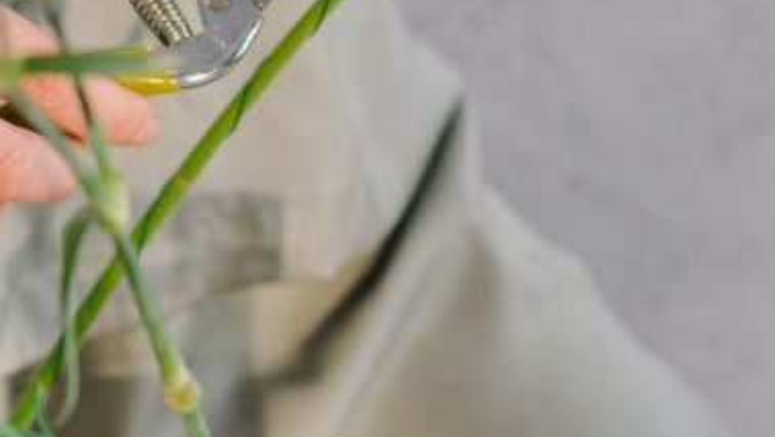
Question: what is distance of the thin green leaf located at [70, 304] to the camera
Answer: 0.550m

